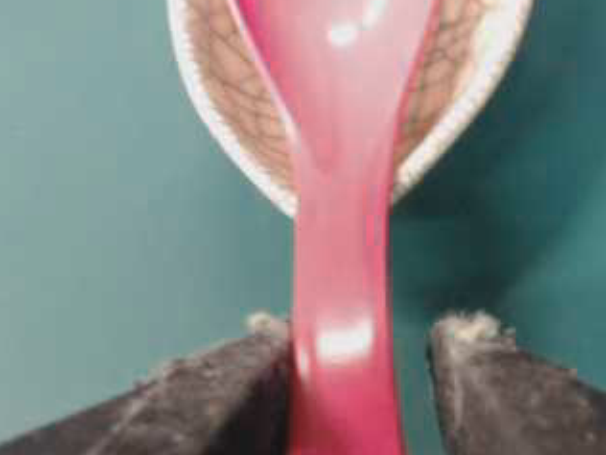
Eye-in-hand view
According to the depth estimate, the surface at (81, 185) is 233 millimeters from the camera.
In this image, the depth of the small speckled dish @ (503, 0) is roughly 207 millimeters.
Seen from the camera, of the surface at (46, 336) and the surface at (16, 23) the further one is the surface at (16, 23).
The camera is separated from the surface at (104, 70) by 248 millimeters.
